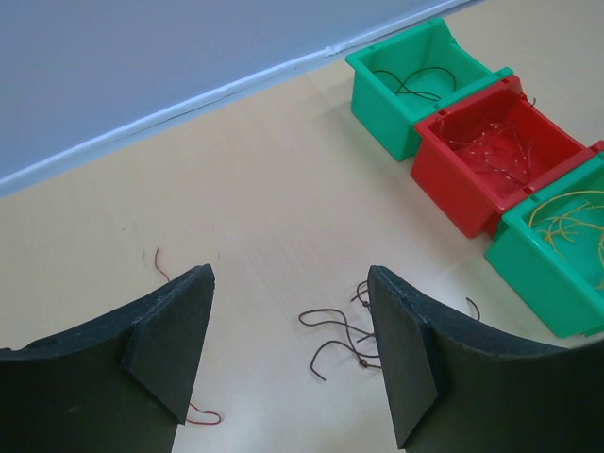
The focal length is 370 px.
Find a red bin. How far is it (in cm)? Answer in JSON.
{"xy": [451, 193], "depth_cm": 36.9}
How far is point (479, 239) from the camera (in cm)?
38.6
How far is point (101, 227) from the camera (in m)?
0.40
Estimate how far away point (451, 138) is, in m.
0.40
